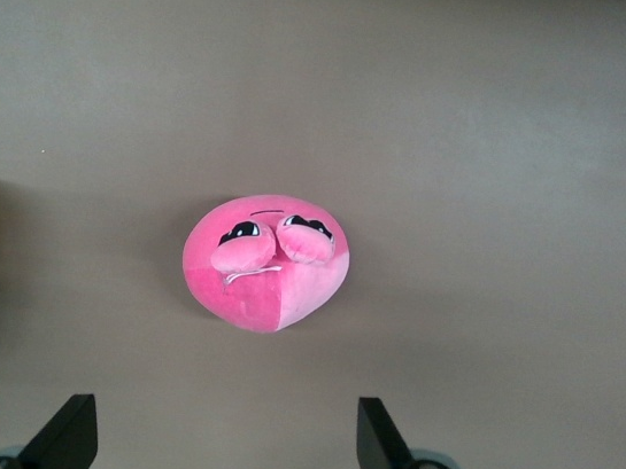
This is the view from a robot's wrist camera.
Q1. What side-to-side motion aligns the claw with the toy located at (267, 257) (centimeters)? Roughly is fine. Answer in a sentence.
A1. The lateral move that lines the hand up with the toy located at (267, 257) is 2 cm right.

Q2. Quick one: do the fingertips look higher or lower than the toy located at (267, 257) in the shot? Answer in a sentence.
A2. In the shot, the fingertips appear lower than the toy located at (267, 257).

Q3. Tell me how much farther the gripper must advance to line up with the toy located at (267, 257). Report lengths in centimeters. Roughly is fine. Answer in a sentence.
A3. Along the gripper's pointing direction, the toy located at (267, 257) lies ahead of the fingertips by 23 cm.

